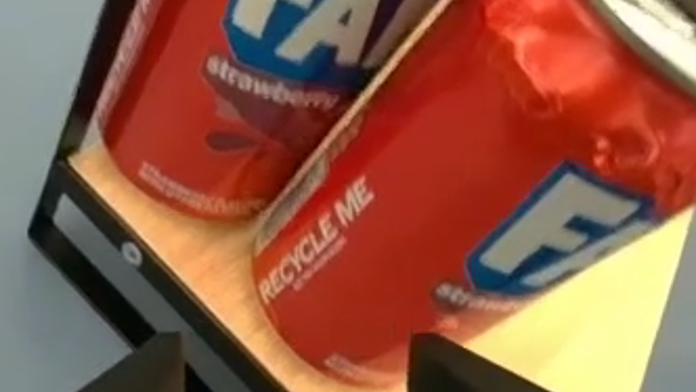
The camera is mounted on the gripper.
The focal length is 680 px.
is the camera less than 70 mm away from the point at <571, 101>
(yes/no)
No
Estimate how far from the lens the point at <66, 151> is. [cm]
20.0 cm
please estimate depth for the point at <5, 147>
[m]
0.226 m
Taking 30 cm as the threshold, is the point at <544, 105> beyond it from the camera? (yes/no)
No
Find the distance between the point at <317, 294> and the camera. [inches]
7.1 in
